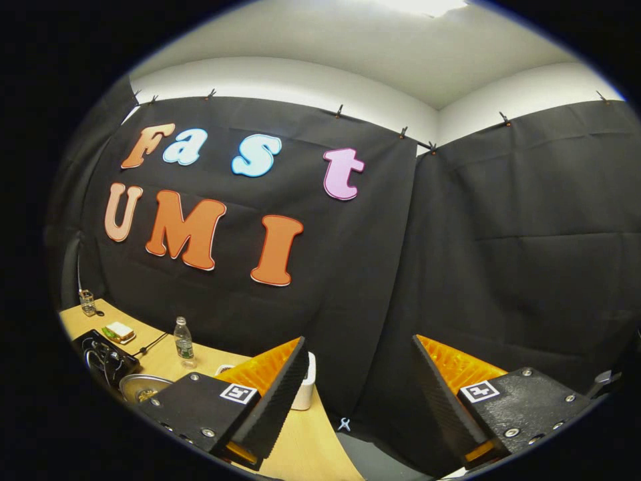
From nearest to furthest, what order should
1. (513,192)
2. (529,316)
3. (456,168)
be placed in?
(529,316)
(513,192)
(456,168)

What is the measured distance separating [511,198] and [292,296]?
929mm

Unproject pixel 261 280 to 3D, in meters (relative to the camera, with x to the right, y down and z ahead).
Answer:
(-0.245, 0.177, 0.866)

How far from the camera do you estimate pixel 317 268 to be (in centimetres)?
89.9

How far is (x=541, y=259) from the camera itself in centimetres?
37.2

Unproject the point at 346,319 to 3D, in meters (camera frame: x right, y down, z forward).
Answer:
(0.109, 0.387, 0.894)

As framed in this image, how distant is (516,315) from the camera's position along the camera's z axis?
0.405 meters

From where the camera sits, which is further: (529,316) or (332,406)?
(332,406)

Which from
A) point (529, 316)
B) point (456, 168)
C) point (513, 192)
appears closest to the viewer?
point (529, 316)

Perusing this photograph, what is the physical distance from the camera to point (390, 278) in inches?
36.08

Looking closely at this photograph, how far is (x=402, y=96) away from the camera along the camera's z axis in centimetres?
172.1

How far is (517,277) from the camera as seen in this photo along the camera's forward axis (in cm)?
43.9

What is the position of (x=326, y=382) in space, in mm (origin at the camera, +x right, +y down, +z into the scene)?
(0, 791, 880)

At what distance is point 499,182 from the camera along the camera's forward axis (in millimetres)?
549

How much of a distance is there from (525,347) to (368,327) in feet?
2.198

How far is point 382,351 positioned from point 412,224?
2.310 feet

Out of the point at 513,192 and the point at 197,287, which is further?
the point at 197,287

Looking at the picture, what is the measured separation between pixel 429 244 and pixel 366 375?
31.41 inches

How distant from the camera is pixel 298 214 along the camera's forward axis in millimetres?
892

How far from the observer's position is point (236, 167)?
2.707 ft

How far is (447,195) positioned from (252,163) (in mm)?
815

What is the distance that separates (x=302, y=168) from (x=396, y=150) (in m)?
0.473

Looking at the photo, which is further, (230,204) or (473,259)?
(230,204)
